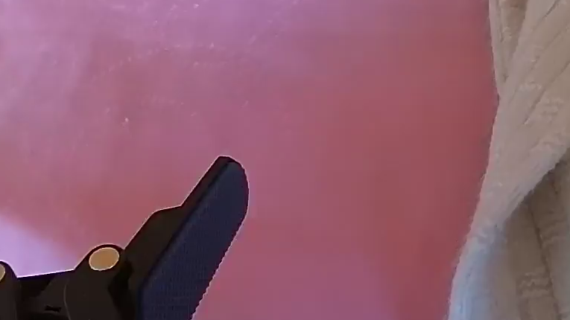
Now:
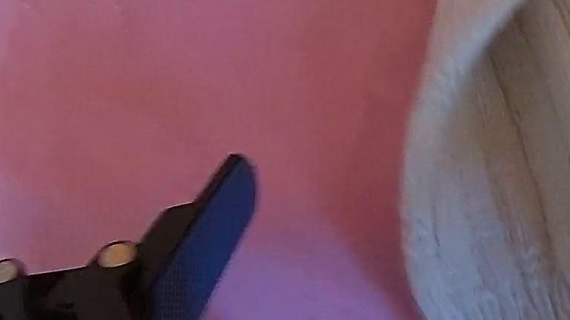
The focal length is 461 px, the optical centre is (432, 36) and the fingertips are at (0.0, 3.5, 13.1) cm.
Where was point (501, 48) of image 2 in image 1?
[538, 200]
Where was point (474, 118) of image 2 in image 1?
[510, 258]
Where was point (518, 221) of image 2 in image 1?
out of view
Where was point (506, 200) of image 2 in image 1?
[530, 319]
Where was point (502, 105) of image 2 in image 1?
[534, 245]
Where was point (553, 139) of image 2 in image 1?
out of view
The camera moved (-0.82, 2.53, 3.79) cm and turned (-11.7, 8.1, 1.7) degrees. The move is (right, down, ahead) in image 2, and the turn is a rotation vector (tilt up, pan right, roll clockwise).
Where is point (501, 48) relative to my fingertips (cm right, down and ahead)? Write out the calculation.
Match in image 1: (538, 200)
Lens distortion: too large to triangulate
Estimated depth ≈ 16.8 cm
Right of the camera = (x − centre x) × depth / focal length = (501 − 432) × 16.8 / 461 = 2.5 cm
Down from the camera = (y − centre y) × depth / focal length = (48 − 36) × 16.8 / 461 = 0.4 cm
Offset = (right, down, depth) − fingertips = (2.5, 0.4, 16.8) − (0.0, 3.5, 13.1) = (2.5, -3.1, 3.7) cm
Would the fingertips close on that exact spot? no
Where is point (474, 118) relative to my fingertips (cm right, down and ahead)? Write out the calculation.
Match in image 1: (510, 258)
Lens distortion: too large to triangulate
Estimated depth ≈ 15.2 cm
Right of the camera = (x − centre x) × depth / focal length = (474 − 432) × 15.2 / 461 = 1.4 cm
Down from the camera = (y − centre y) × depth / focal length = (118 − 36) × 15.2 / 461 = 2.7 cm
Offset = (right, down, depth) − fingertips = (1.4, 2.7, 15.2) − (0.0, 3.5, 13.1) = (1.4, -0.8, 2.1) cm
Would the fingertips close on that exact spot? no
